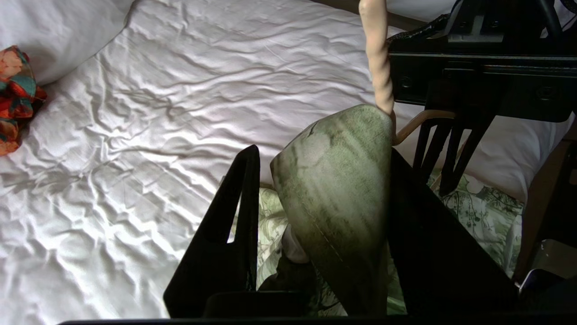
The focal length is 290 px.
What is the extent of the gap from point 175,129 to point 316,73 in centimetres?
31.5

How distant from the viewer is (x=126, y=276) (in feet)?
1.554

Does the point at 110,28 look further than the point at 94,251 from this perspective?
Yes

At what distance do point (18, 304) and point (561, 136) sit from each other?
3.342 ft

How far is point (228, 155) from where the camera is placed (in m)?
0.555

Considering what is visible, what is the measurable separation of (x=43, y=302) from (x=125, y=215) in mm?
177

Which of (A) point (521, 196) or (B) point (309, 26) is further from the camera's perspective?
(B) point (309, 26)

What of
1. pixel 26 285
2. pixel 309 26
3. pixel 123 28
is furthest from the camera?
pixel 123 28

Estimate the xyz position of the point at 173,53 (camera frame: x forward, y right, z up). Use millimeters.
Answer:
(731, -291, 285)

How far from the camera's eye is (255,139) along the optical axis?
0.564 m

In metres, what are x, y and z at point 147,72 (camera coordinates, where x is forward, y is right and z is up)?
(0.712, -0.346, 0.229)

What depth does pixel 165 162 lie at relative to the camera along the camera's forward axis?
0.567 metres

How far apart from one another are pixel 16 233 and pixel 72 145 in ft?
0.650

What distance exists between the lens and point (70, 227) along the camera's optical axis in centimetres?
53.6

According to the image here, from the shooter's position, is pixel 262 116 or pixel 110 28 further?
pixel 110 28

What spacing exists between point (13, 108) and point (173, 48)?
15.11 inches

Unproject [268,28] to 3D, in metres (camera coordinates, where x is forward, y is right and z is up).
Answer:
(0.717, -0.051, 0.340)

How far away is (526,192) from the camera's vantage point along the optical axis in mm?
473

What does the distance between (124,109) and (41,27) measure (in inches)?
12.15

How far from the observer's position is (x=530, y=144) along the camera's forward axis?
51.0 centimetres

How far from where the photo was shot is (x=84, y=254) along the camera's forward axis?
20.02 inches

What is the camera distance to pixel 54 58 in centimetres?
73.4

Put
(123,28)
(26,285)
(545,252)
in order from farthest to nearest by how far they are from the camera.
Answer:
(123,28) > (26,285) > (545,252)
